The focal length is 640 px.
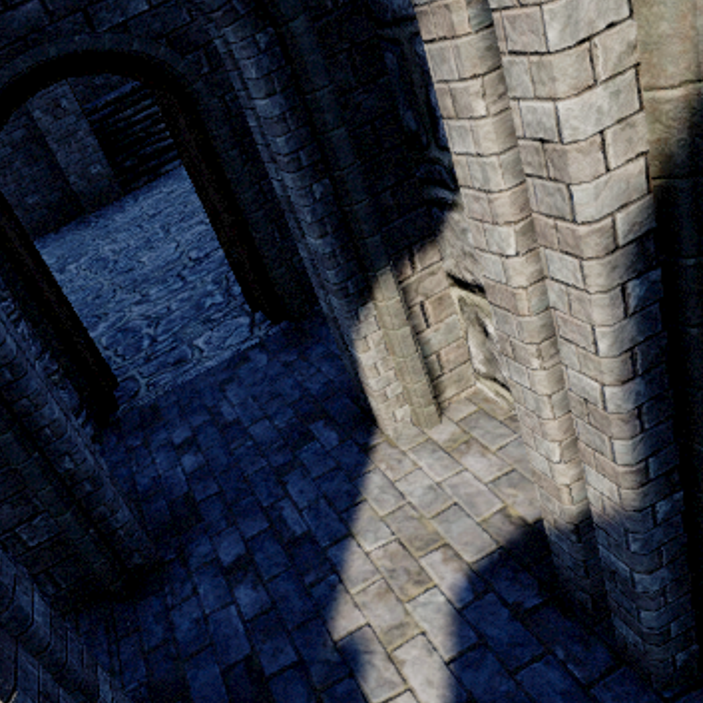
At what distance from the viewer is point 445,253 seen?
3.79 m

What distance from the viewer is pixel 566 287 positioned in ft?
5.77

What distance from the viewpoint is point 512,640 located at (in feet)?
9.29

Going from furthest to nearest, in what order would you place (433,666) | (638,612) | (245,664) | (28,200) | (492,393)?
(28,200), (492,393), (245,664), (433,666), (638,612)

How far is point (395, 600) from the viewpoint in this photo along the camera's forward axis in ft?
10.3

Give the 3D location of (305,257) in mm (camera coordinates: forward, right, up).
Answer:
(3970, -312, 574)

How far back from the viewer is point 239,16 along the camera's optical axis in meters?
2.91

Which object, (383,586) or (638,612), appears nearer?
(638,612)

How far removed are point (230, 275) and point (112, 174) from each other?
831cm

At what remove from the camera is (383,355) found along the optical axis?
3.92 meters

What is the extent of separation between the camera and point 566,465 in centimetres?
239

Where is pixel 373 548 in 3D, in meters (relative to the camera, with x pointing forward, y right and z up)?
(3.46, 0.09, -1.06)

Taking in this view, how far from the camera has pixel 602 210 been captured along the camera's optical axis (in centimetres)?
157

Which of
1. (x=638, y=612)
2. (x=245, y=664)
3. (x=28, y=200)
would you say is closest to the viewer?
(x=638, y=612)

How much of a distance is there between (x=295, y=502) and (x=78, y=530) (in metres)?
1.31

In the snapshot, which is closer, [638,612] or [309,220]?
[638,612]

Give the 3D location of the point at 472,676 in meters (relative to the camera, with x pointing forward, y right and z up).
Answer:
(2.74, 0.48, -1.36)

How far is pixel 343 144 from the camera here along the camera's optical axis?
3233 mm

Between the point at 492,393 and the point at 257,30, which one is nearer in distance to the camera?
the point at 257,30

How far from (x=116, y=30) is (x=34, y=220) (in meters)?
11.0

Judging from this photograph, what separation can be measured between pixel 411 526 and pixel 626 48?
261 centimetres

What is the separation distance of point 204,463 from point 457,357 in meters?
1.94

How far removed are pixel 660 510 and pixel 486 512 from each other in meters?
1.43
